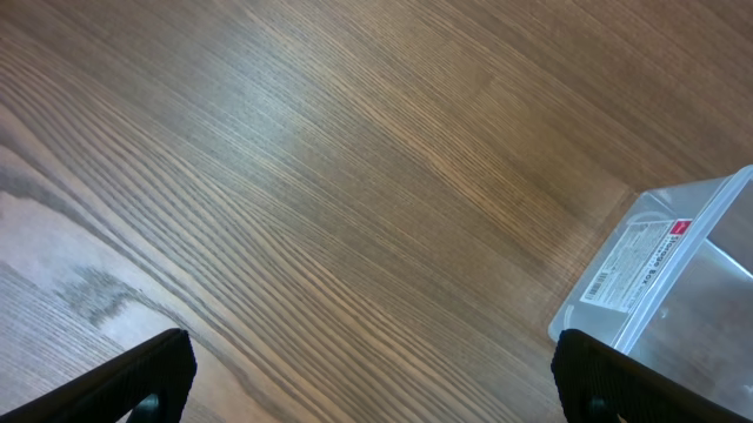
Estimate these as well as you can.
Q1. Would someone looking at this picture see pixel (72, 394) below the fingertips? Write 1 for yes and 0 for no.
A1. 1.

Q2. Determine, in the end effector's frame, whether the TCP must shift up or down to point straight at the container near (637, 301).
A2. Go down.

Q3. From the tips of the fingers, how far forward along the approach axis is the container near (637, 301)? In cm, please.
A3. 12.3 cm or so.

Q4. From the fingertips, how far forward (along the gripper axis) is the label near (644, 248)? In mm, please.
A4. 167 mm along the approach axis.

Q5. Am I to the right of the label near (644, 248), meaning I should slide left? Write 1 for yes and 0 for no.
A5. 0

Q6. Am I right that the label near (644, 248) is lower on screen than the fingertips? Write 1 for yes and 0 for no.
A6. 0.

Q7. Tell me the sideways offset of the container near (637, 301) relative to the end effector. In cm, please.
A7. Around 16.9 cm to the right.

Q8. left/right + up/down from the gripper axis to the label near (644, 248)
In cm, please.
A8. You'd move 19.7 cm to the right and 7.3 cm down.

